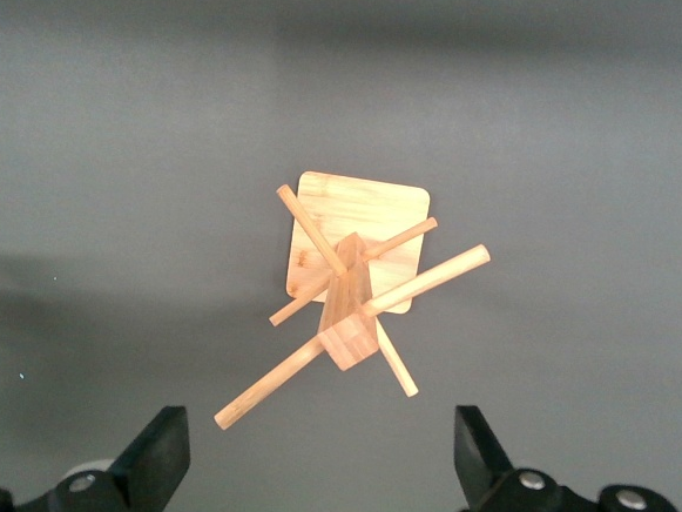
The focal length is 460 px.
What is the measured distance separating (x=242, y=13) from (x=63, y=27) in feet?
0.721

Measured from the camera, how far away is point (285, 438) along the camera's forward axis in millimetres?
631

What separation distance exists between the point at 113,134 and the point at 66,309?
0.243 meters

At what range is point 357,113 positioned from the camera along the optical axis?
56.2cm

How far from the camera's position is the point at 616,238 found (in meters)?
0.578

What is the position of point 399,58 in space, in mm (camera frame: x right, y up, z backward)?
(71, 240, -550)

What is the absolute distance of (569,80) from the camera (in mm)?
549

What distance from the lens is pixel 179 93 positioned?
22.15 inches

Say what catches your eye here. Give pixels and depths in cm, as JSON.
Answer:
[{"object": "rack", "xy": [350, 294], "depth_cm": 29.0}]

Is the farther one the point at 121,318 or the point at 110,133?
the point at 121,318

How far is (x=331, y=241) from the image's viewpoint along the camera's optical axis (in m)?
0.577

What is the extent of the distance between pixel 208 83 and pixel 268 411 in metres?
0.437

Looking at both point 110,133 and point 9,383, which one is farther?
point 9,383

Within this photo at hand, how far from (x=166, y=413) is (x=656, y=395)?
0.688m

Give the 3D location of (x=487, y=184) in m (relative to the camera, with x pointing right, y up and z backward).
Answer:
(0.185, 0.089, -0.571)

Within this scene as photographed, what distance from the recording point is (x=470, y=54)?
1.797ft

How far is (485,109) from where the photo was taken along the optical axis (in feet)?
1.829
